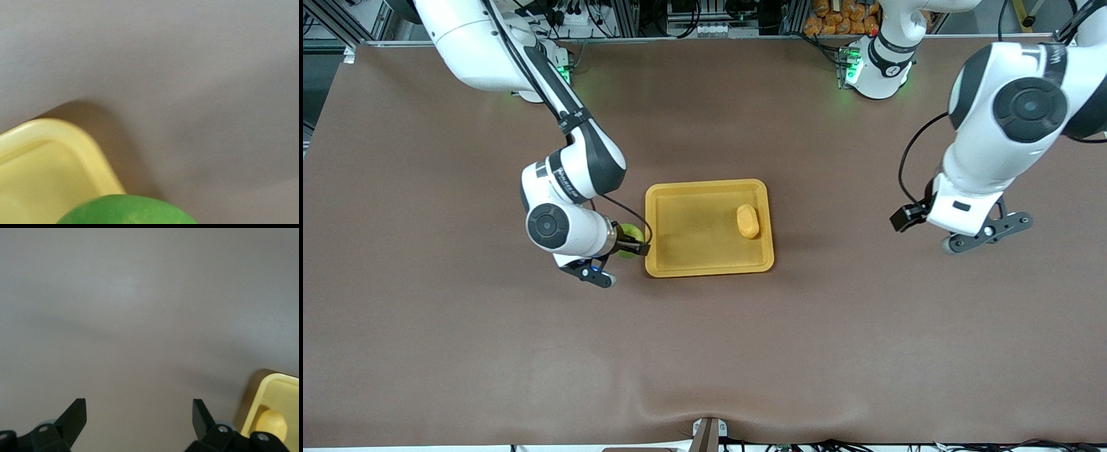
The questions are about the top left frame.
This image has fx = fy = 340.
Depth estimate for the spot at (114, 212), please. Give it in millimetres. Number only.
=> 124
How distant is the spot at (115, 63) from the spot at (78, 200)? Give it in millimetres. Number only.
=> 108
The spot at (136, 13) — depth? Give it in millimetres. Number only.
=> 227
i need the depth for the spot at (162, 207)
Give it in millimetres. Number only.
=> 134
How far are the spot at (108, 98) and the spot at (59, 97) from each other? Give it in millimetres. Number only.
=> 35
How far apart are the spot at (136, 13) and the spot at (162, 207) in real space, point to point? Give it in millimetres. Number only.
=> 138
Depth to the spot at (59, 97), please. Give it in millimetres. Number only.
=> 245
